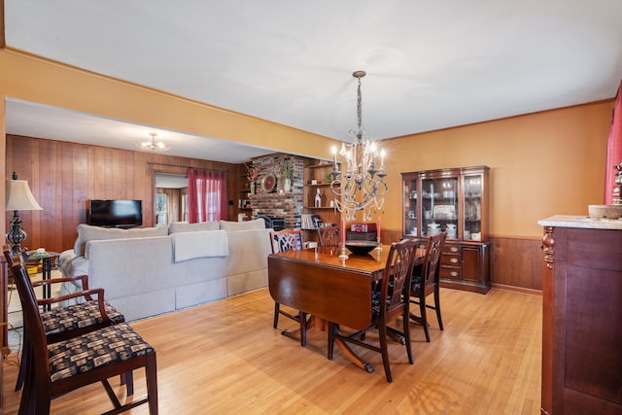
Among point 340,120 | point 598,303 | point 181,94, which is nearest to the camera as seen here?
point 598,303

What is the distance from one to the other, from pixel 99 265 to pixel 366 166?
2687mm

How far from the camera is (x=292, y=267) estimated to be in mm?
2471

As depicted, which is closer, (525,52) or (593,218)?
(593,218)

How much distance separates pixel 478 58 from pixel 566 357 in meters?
2.15

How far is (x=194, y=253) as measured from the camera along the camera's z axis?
331 centimetres

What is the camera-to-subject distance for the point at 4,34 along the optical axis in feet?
6.66

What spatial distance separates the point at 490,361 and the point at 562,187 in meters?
2.59

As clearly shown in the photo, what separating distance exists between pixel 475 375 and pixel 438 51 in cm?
236

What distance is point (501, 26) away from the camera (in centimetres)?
195

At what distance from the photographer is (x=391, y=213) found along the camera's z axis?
16.4 feet

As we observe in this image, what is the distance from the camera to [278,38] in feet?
6.82

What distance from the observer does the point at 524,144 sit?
12.5 ft

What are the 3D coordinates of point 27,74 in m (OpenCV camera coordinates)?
(-2.23, -1.05, 2.31)

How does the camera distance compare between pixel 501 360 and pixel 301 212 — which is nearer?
pixel 501 360

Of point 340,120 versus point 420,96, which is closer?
point 420,96

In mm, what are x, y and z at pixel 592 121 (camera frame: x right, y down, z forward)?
(3229, -981, 3371)

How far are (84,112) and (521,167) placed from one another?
16.1ft

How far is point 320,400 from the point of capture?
1.75 m

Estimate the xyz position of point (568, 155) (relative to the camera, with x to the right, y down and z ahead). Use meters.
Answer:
(3.07, -0.62, 3.51)

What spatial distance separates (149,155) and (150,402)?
607cm

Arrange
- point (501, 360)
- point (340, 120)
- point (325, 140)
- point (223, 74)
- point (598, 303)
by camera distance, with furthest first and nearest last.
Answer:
point (325, 140), point (340, 120), point (223, 74), point (501, 360), point (598, 303)

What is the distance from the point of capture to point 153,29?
6.50ft
